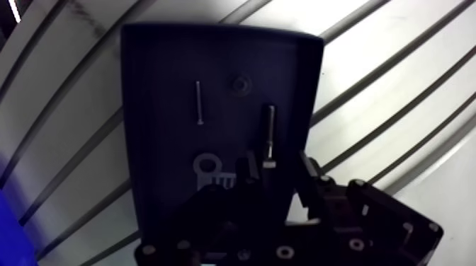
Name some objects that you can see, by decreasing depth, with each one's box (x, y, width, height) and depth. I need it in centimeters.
metal screw: [263, 105, 13, 63], 19.8 cm
metal screw: [196, 81, 8, 44], 19.5 cm
dark blue tray: [121, 24, 203, 212], 18.9 cm

